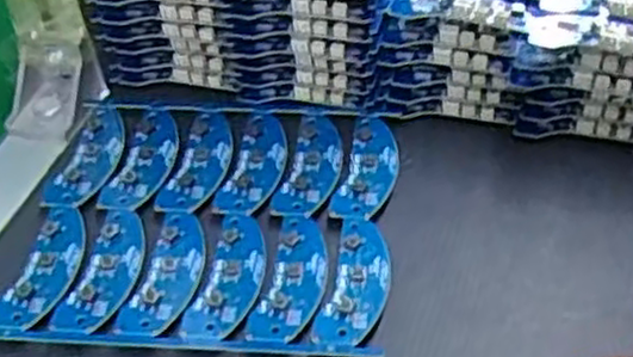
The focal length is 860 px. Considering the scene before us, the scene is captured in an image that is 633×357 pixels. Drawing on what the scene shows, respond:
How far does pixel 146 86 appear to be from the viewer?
45.7cm

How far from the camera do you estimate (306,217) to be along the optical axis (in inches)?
15.02

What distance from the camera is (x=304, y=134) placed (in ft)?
1.36

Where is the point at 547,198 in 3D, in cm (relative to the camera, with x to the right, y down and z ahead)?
(10.7, 0.9, 39.3)

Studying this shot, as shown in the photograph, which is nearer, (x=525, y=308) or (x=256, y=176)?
(x=525, y=308)

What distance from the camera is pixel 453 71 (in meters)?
0.41

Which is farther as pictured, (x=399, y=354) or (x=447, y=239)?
(x=447, y=239)

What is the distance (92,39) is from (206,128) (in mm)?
73

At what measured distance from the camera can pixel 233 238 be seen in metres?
0.37

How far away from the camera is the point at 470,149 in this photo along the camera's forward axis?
415mm

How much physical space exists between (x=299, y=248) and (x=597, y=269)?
128 millimetres

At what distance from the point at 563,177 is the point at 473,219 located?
51 millimetres

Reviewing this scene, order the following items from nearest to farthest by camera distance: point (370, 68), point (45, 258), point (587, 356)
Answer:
point (587, 356) → point (45, 258) → point (370, 68)

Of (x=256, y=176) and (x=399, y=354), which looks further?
(x=256, y=176)

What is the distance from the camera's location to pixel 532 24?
383mm

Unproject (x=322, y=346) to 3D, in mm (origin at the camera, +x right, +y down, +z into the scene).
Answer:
(2, 65, 335)

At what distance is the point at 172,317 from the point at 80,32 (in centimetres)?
16.0

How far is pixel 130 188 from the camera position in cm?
40.0

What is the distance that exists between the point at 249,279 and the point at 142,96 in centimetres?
14.4

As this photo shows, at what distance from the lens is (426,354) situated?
338 millimetres

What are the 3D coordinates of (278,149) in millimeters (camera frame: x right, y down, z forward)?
(-18, -14, 409)

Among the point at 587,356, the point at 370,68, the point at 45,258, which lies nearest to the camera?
the point at 587,356
